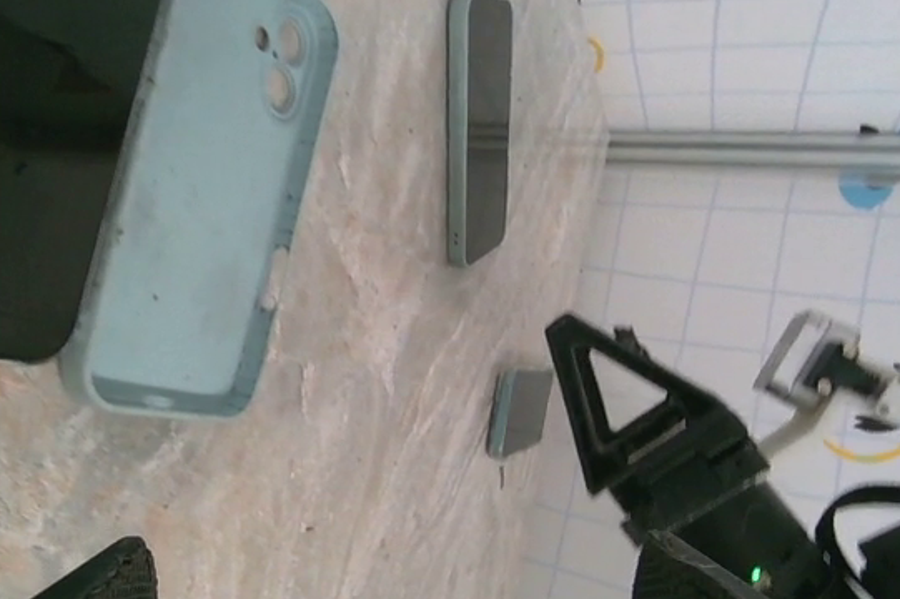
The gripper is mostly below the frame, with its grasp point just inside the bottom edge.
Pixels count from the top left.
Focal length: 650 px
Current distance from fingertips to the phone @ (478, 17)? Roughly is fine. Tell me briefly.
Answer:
326 millimeters.
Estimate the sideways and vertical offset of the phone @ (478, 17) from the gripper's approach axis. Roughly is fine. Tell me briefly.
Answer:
You'd move 46 millimeters right and 69 millimeters up.
